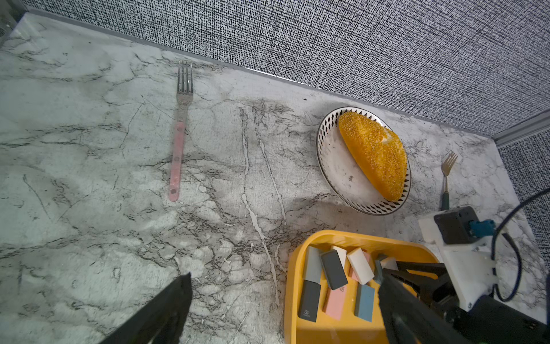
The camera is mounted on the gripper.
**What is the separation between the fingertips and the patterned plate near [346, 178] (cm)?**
28.9

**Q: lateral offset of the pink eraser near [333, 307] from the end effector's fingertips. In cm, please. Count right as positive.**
+7.3

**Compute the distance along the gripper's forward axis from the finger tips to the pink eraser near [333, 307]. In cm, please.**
10.0

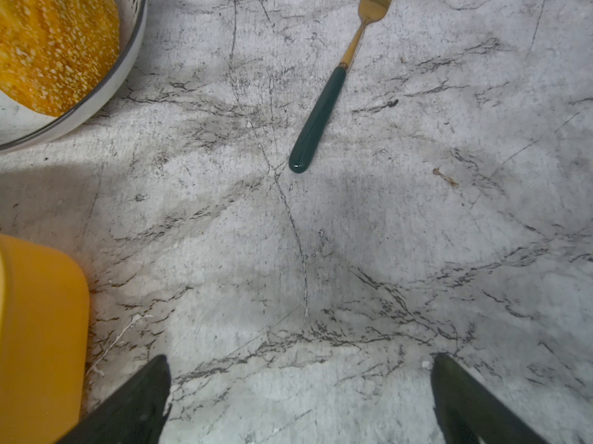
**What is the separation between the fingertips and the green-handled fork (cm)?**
25.9

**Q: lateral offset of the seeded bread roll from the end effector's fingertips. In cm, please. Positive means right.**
-16.5

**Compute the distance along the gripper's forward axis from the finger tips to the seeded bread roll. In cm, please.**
13.1

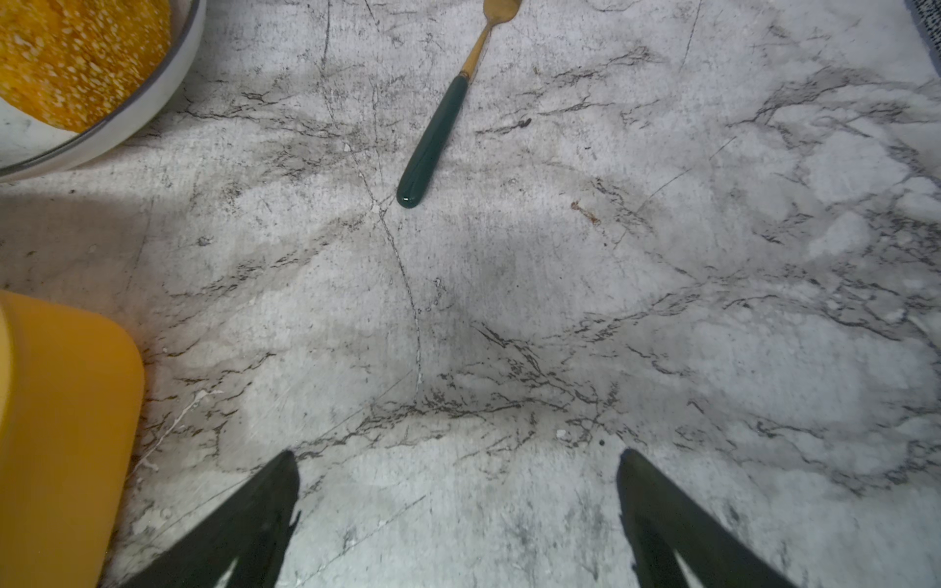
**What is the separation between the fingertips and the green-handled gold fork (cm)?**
15.3

